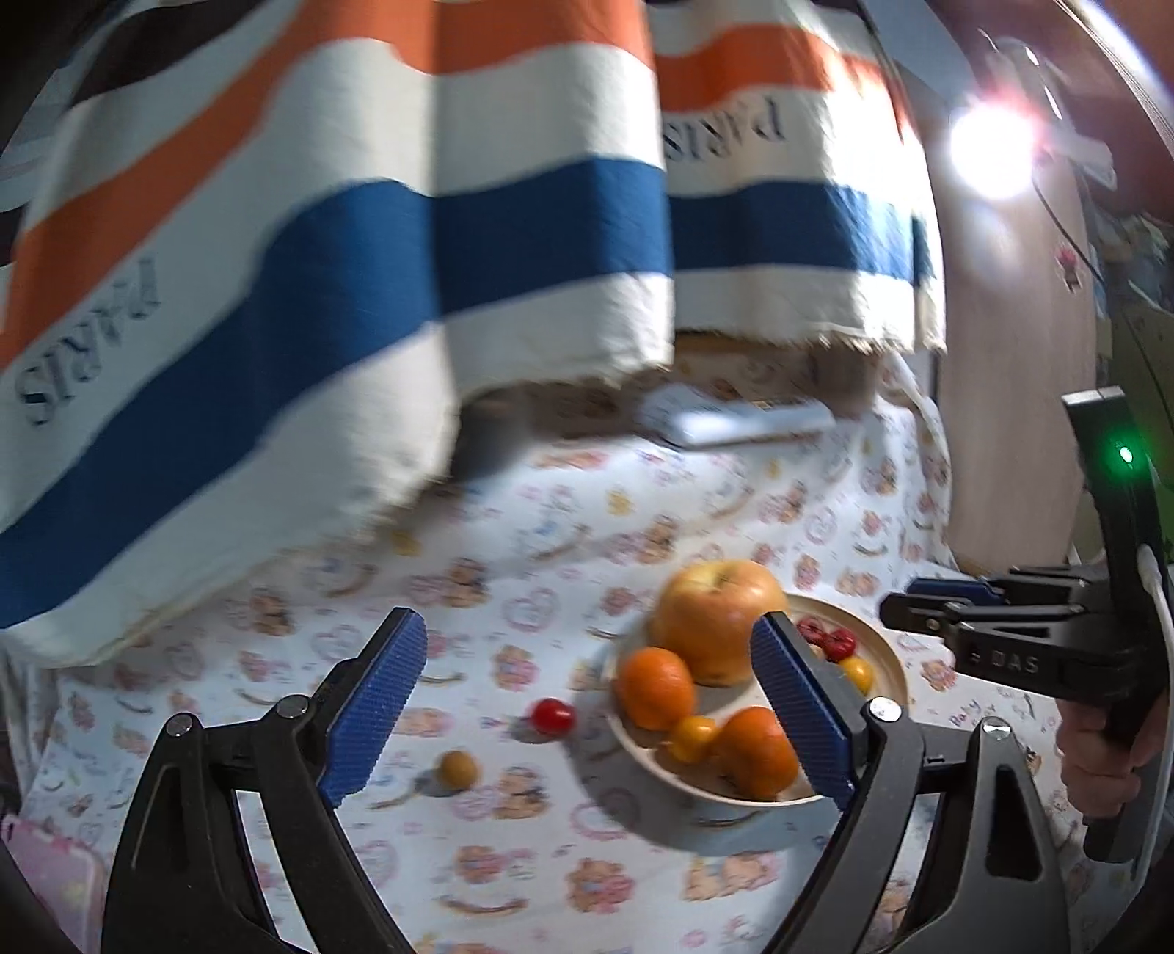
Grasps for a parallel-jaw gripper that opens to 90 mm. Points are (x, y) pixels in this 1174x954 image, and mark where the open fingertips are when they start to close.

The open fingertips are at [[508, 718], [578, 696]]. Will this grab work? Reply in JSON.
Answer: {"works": false, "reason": "slips"}

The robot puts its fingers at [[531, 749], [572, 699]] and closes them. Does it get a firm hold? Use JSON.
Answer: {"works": false, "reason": "blocked"}

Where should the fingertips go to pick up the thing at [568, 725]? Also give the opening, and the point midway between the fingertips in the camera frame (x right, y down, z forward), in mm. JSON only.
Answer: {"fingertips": [[516, 736], [588, 710]], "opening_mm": 48, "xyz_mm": [-19, 142, 248]}

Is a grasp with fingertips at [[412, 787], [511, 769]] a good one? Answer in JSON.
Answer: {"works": true}

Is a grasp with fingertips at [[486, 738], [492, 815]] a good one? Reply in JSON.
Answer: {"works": false, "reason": "slips"}

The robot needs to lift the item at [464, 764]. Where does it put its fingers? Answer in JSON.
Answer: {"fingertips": [[426, 790], [497, 763]]}

